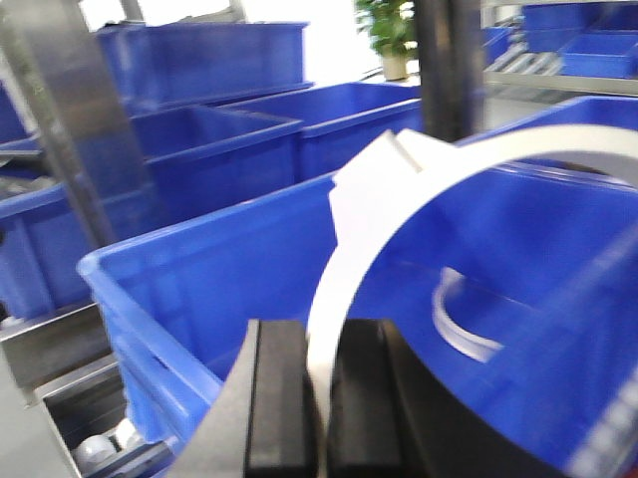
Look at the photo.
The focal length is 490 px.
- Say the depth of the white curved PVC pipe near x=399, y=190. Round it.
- 12 cm
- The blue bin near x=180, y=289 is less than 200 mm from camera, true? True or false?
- false
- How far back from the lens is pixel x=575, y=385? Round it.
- 37 cm
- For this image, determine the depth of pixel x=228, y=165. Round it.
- 80 cm
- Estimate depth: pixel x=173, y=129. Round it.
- 109 cm
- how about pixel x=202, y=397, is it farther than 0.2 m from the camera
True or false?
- true
